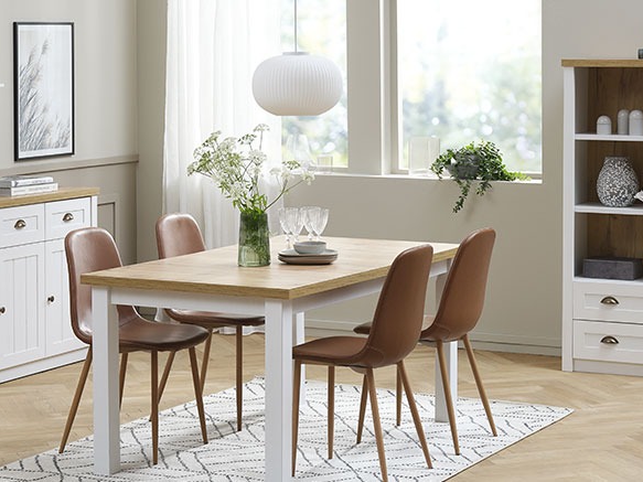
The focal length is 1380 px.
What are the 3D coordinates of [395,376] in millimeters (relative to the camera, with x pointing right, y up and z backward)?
(352, -646, -6566)

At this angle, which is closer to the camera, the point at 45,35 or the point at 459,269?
the point at 459,269

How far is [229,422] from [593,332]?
1.94 m

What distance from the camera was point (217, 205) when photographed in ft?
25.7

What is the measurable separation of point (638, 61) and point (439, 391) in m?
1.89

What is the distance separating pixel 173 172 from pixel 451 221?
1.68 m

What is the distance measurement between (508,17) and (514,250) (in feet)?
4.03

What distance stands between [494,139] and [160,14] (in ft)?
6.90

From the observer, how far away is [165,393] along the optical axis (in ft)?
20.5

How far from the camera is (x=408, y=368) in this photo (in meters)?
6.73

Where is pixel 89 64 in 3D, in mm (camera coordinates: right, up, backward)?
(-1286, 980, -7636)

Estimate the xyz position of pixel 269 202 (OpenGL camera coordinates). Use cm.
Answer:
(-29, 22, -774)

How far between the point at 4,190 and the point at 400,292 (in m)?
2.58

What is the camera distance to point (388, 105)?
753 centimetres

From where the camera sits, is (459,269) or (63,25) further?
(63,25)

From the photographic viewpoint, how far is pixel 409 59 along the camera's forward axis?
295 inches

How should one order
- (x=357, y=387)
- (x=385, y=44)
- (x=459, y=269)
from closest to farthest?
(x=459, y=269) < (x=357, y=387) < (x=385, y=44)

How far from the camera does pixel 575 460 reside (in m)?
5.09

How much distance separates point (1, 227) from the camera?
6.32m

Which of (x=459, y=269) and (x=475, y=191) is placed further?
(x=475, y=191)

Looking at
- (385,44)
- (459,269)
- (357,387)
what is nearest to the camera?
(459,269)

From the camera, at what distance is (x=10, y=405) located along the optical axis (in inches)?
237

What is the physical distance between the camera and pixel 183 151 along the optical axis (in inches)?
309
